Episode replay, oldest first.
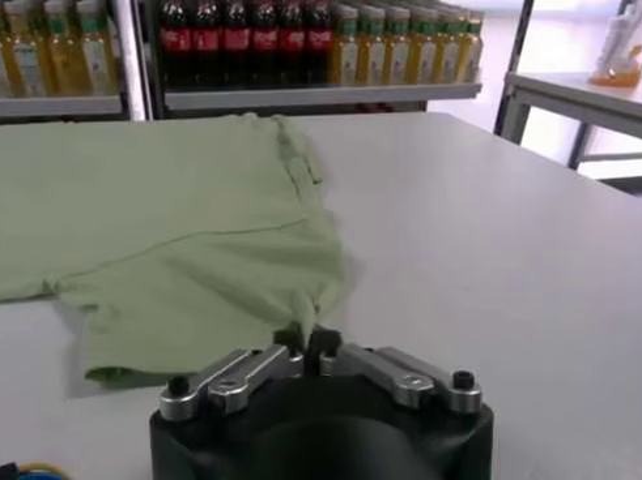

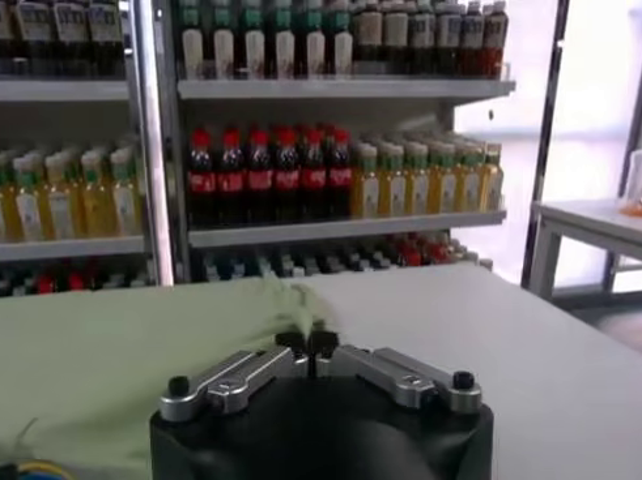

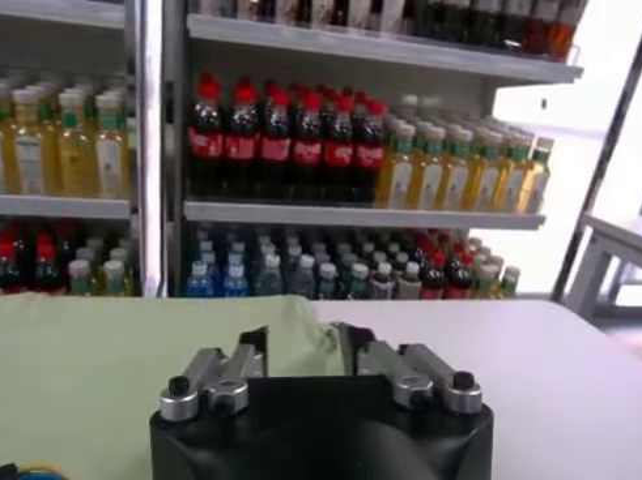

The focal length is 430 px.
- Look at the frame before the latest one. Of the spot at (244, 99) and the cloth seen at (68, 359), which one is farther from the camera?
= spot at (244, 99)
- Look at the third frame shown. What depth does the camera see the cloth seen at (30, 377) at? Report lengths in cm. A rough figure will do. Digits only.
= 28
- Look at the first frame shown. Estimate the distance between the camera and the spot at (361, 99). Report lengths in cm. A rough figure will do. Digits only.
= 118
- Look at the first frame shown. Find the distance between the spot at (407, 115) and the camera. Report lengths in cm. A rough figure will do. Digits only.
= 66
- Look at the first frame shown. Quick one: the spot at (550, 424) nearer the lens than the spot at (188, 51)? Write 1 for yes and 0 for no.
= 1
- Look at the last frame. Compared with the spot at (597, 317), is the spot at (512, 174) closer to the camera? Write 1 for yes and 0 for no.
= 1
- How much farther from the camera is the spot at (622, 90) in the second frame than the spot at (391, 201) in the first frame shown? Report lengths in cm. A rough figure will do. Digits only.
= 164
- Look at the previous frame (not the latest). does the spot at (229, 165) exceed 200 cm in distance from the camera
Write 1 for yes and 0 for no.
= 0
